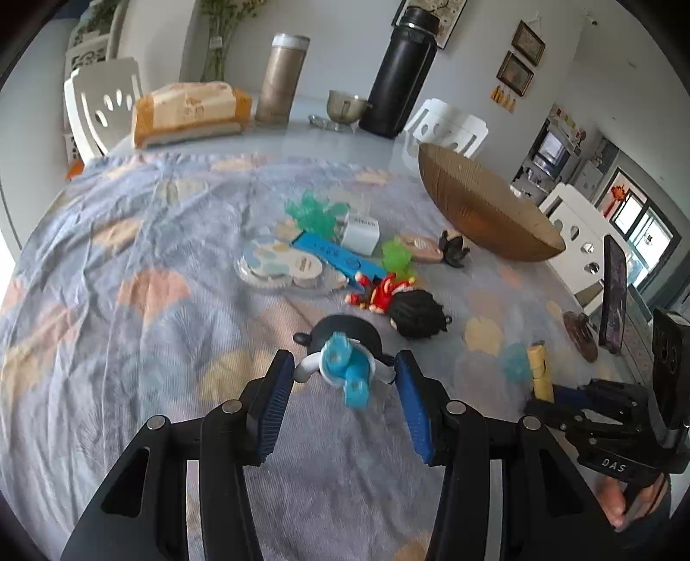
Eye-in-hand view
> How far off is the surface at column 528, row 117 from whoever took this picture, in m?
1.053 metres
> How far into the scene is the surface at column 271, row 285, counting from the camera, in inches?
6.6 inches
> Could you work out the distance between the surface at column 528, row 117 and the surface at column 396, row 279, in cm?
172.9 centimetres
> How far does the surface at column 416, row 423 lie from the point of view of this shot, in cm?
8.2 centimetres
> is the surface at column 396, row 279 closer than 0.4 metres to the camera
yep
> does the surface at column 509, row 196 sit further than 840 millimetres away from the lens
nope
